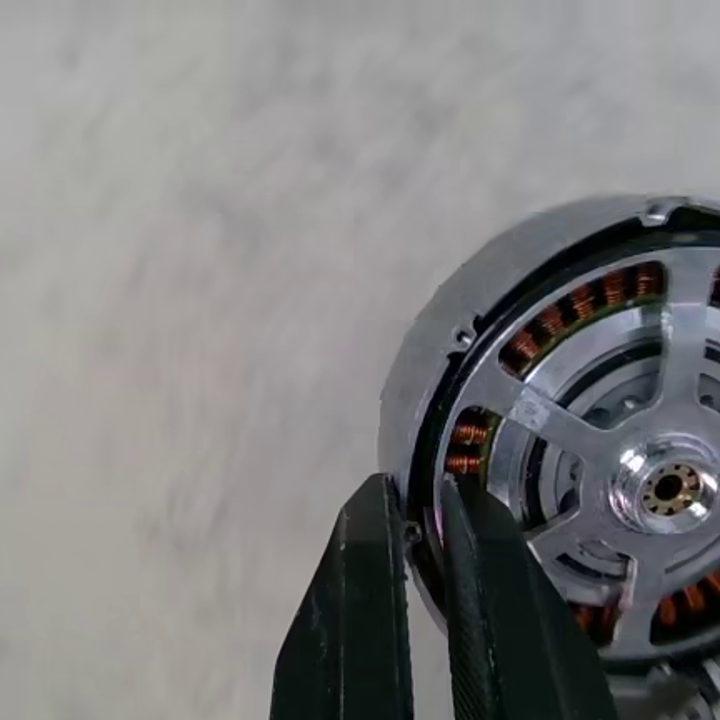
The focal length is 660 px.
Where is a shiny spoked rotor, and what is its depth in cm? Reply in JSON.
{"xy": [665, 395], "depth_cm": 9.6}
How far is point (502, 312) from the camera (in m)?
0.096
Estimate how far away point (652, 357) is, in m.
0.099
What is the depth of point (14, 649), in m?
0.164
